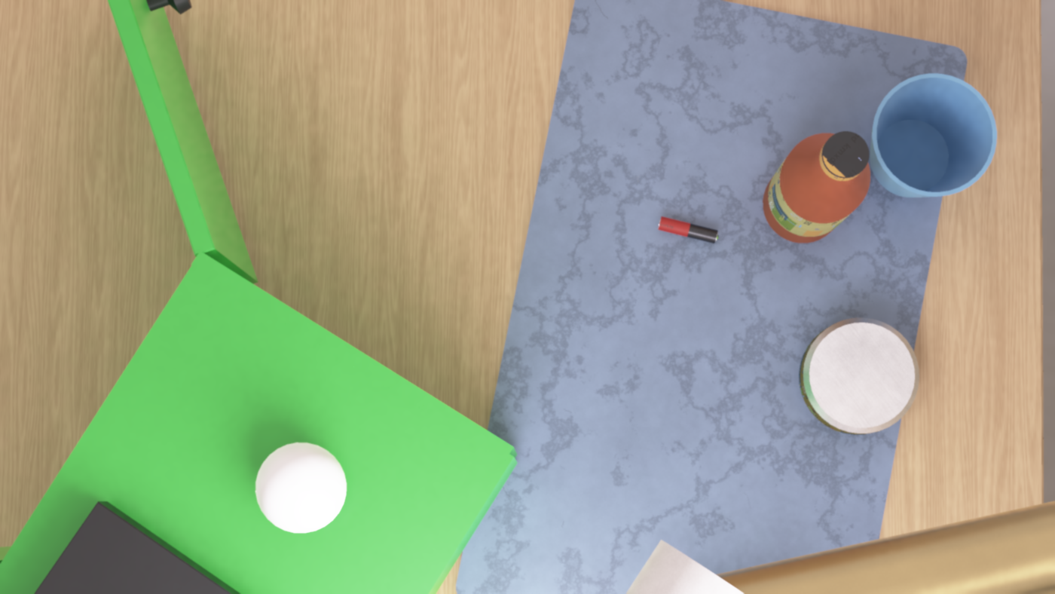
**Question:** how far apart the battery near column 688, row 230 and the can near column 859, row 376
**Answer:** ~0.17 metres

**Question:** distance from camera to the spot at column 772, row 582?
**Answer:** ~1.16 metres

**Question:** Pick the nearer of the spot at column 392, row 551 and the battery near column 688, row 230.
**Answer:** The spot at column 392, row 551

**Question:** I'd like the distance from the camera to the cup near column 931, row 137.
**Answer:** ~1.61 metres

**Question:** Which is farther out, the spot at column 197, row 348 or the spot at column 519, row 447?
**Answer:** The spot at column 519, row 447

